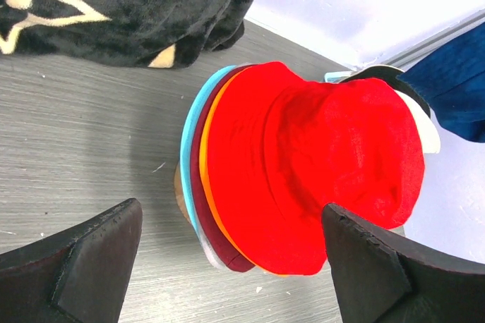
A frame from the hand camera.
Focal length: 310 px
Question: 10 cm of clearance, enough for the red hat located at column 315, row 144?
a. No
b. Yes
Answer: a

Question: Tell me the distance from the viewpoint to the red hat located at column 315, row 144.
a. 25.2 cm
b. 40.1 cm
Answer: a

